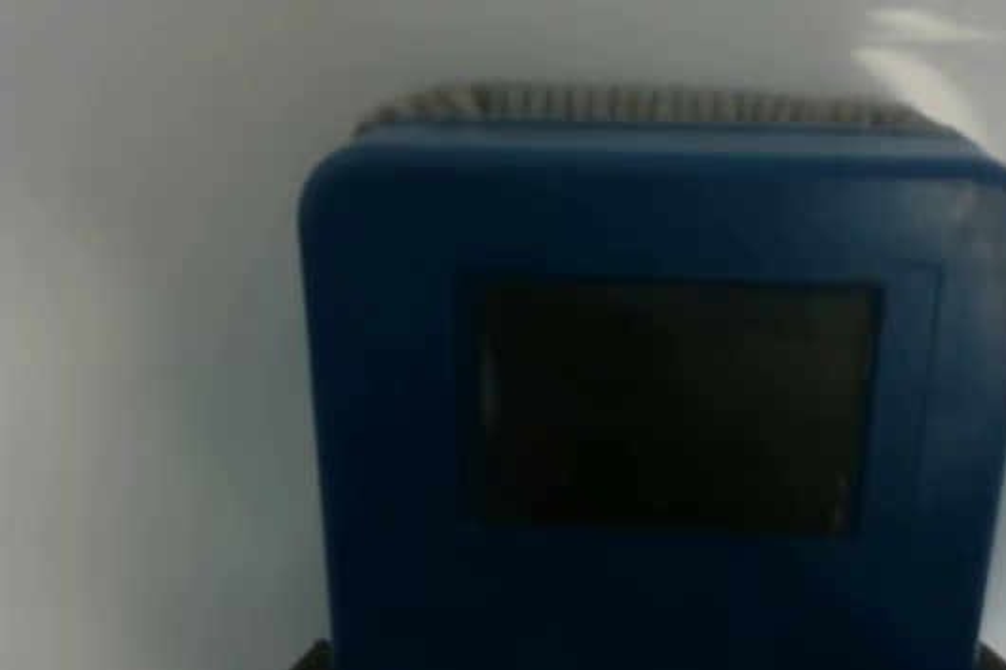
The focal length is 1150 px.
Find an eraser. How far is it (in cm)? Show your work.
Location: (665, 477)
Edge pixels: (323, 499), (997, 499)
Size in pixels = 997 - 323 = 674 px
Real size ≈ 5.4 cm
Depth = focal length × real size / size in pixels = 1150 × 5.4 / 674 = 9.2 cm
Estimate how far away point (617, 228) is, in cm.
8.6
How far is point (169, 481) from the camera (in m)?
0.125
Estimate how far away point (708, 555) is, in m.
0.094
